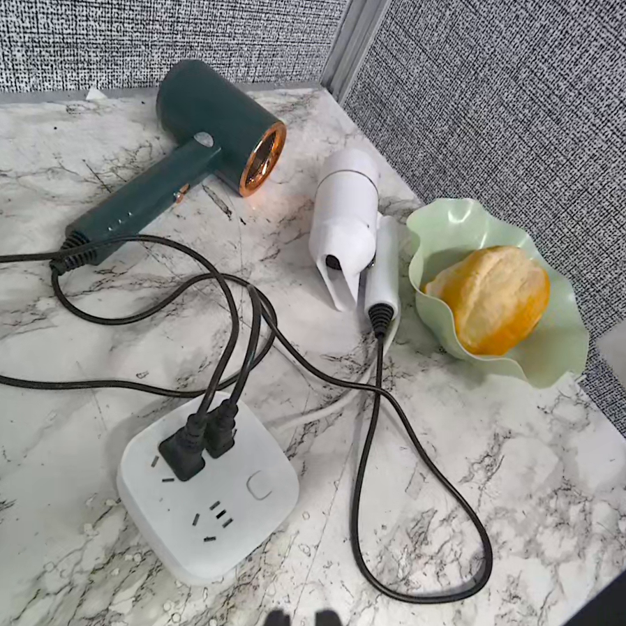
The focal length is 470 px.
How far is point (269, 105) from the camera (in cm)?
57.9
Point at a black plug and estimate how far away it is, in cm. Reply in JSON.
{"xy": [219, 436], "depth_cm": 28.8}
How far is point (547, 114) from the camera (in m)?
0.542
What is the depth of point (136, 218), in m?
0.373
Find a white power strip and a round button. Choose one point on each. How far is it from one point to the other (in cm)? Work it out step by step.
White power strip: at (205, 520), depth ≈ 27.8 cm
Round button: at (261, 486), depth ≈ 30.3 cm
Offset across the image ≈ 3.4 cm
Depth offset = 30.3 − 27.8 = 2.5 cm
Distance = √(offset across the image² + depth offset²) = √(3.4² + 2.5²) = 4.2 cm
